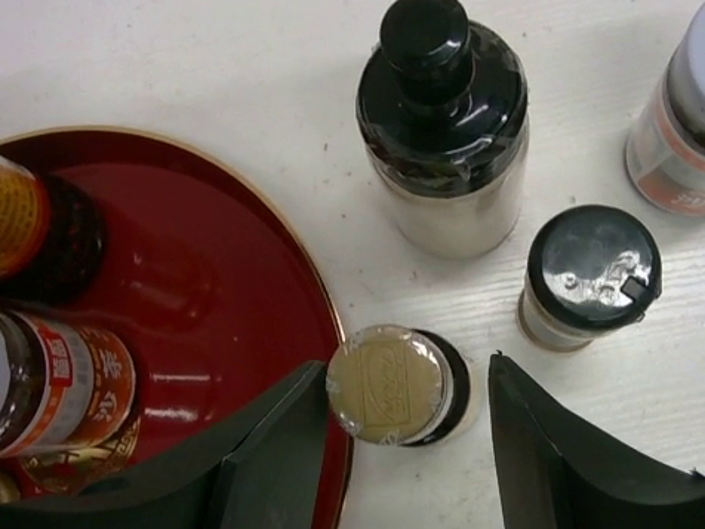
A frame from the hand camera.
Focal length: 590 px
**Question:** narrower than 9 centimeters, the black cap at <593, 270>?
**Answer:** Yes.

**Question:** Between the black cap at <593, 270> and the round red tray at <211, 288>, what's closest to the camera?
**Answer:** black cap

